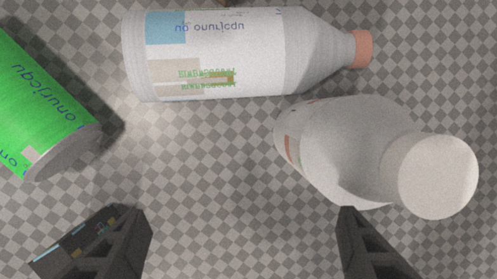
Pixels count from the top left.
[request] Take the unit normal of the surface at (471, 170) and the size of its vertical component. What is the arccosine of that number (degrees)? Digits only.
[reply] 0
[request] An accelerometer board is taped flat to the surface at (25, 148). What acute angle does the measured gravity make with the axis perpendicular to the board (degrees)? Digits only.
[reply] 2
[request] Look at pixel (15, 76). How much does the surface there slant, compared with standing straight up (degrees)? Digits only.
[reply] 41
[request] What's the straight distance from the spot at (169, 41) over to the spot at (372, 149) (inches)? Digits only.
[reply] 6.0
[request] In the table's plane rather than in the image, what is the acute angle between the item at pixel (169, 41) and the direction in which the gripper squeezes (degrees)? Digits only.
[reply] 3
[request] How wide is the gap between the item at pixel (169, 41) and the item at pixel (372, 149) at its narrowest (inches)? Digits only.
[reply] 0.3
